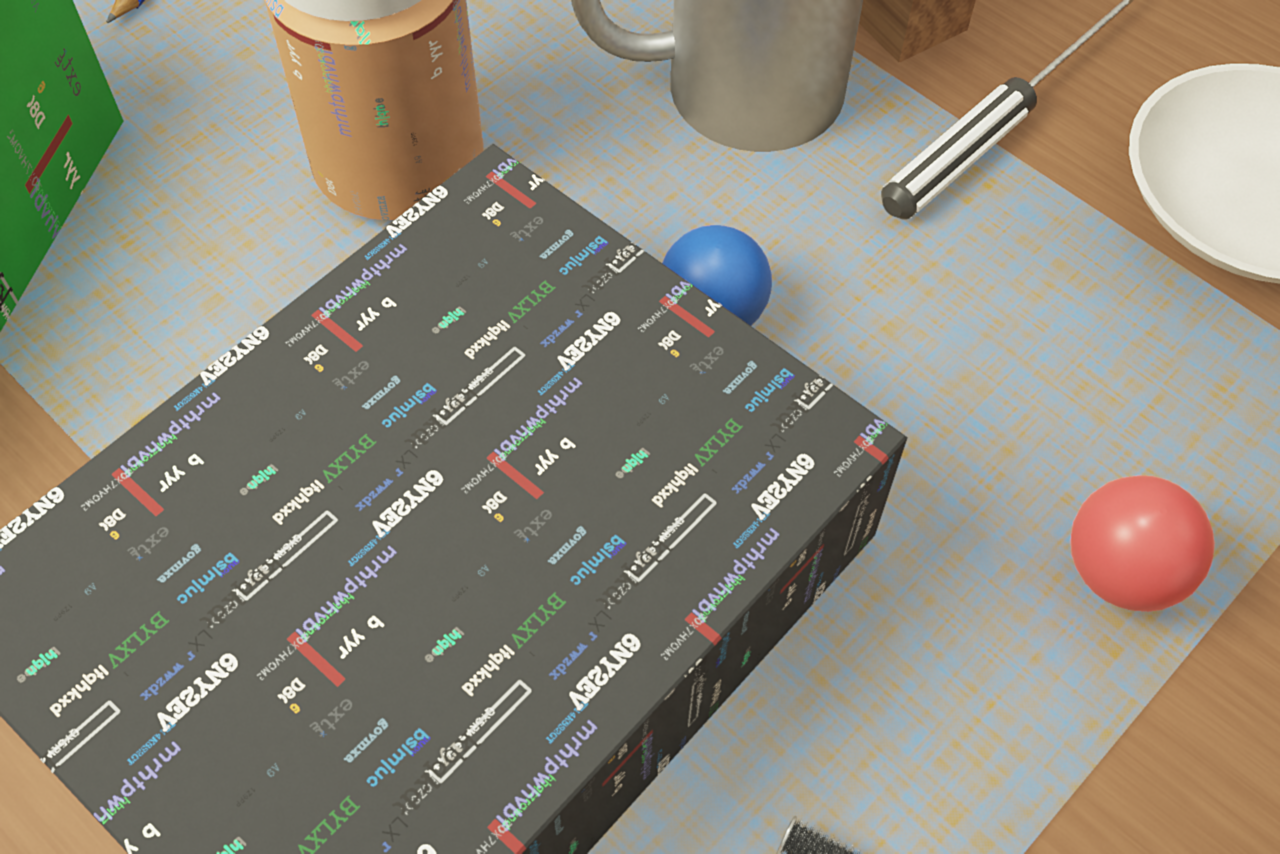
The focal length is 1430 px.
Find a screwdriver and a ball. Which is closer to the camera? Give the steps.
Screwdriver: at (972, 136), depth ≈ 50.9 cm
Ball: at (1142, 543), depth ≈ 40.1 cm
Comparison: 40.1 < 50.9
Closer: ball
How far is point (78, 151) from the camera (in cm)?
50.1
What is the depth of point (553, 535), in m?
0.373
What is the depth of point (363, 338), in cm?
40.5
